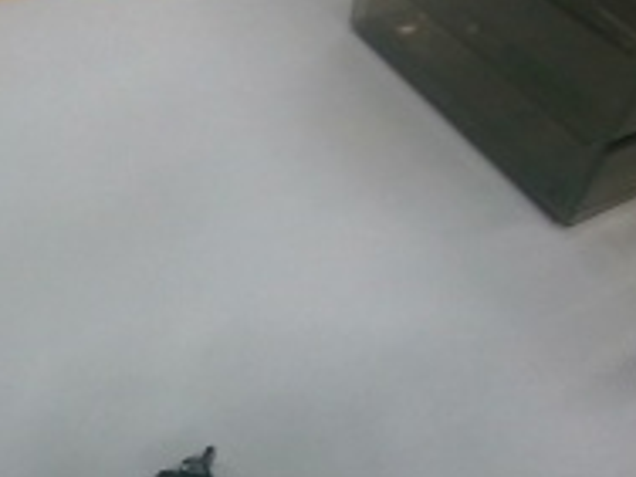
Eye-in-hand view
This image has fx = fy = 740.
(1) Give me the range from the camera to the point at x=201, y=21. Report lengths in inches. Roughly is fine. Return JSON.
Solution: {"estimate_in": 13}
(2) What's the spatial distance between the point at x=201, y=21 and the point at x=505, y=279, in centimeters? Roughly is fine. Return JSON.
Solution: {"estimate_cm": 17}
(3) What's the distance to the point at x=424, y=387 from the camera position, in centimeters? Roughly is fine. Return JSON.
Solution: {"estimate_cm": 21}
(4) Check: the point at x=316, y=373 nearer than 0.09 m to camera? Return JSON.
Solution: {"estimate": false}
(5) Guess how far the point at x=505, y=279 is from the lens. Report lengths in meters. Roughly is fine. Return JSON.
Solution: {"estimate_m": 0.24}
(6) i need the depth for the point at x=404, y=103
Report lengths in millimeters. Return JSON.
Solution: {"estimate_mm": 295}
